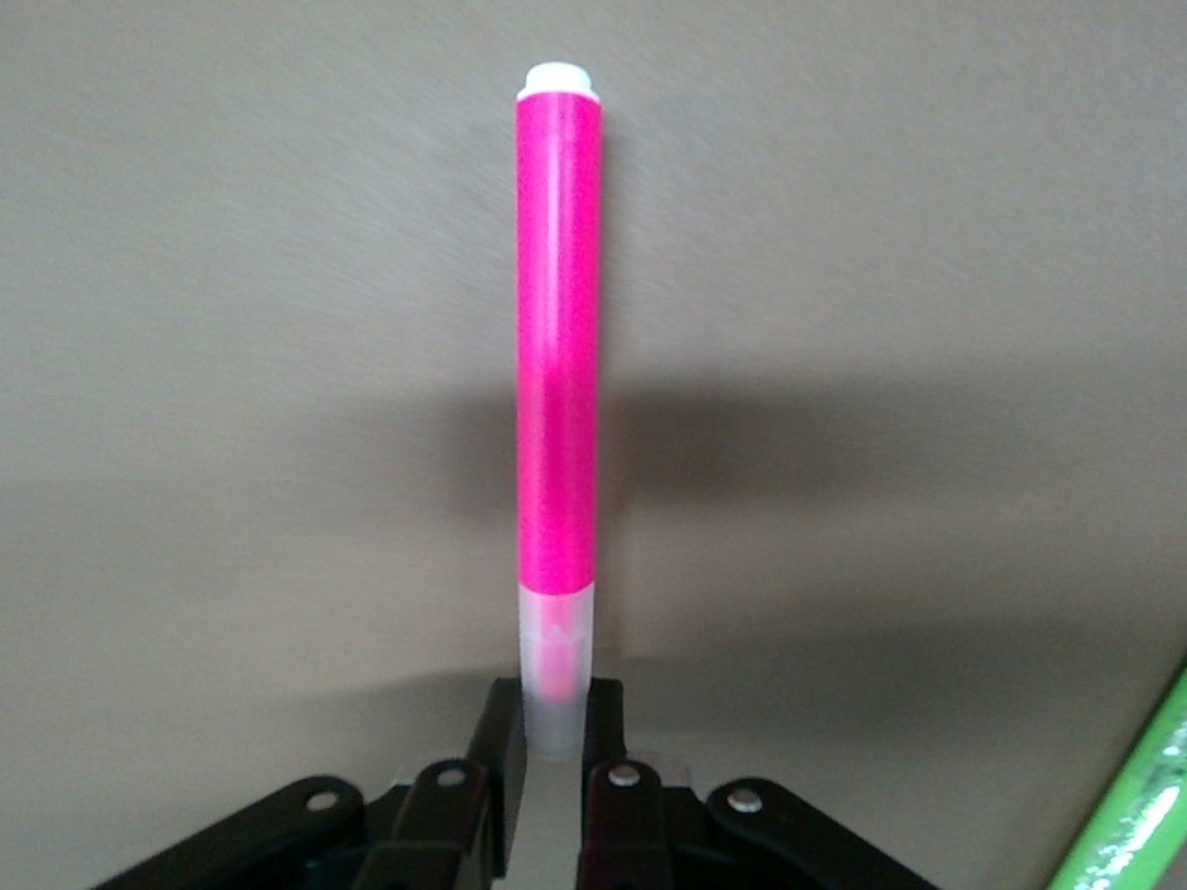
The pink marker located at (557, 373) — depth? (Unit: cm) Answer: roughly 12.7 cm
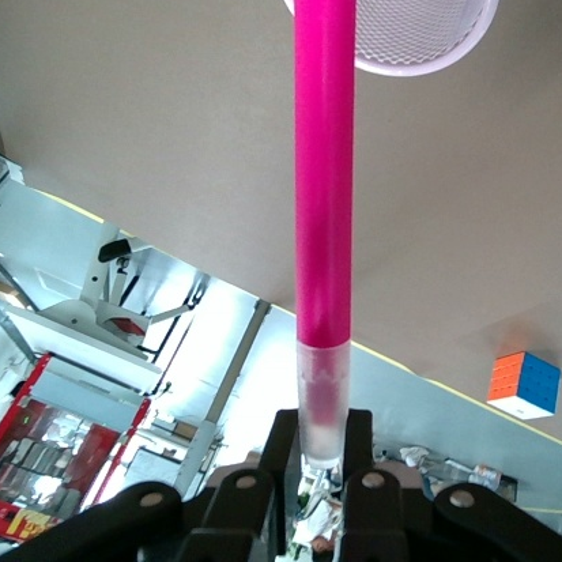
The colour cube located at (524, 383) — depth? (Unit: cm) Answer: roughly 63.3 cm
